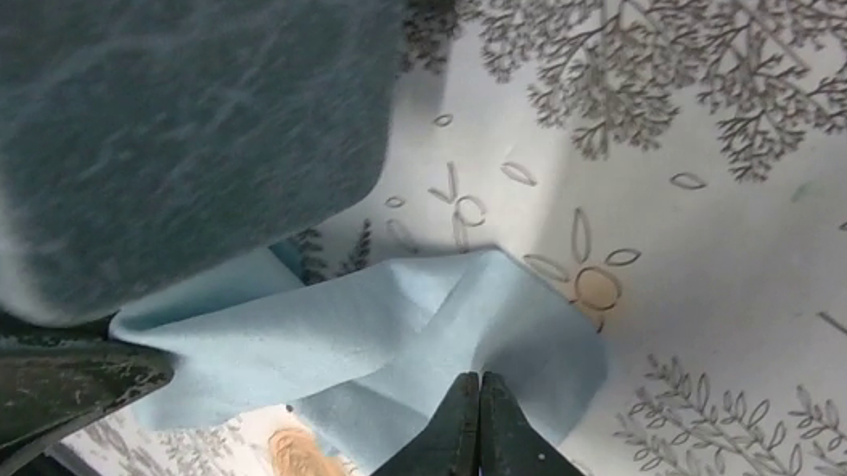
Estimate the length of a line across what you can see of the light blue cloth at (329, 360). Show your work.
Actual span ≈ 9.4 cm
Opposite edges: (174, 359), (604, 362)
Span in the image = √((604 − 174)² + (362 − 359)²) = 430 px
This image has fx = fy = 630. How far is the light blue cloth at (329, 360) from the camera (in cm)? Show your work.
Depth = focal length × actual span / span in the image = 630 × 9.4 / 430 = 13.8 cm
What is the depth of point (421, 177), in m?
0.138
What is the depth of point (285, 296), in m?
0.144
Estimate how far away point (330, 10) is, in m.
0.086
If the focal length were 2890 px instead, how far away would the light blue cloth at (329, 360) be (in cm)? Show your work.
Depth = focal length × actual span / span in the image = 2890 × 9.4 / 430 = 63.2 cm
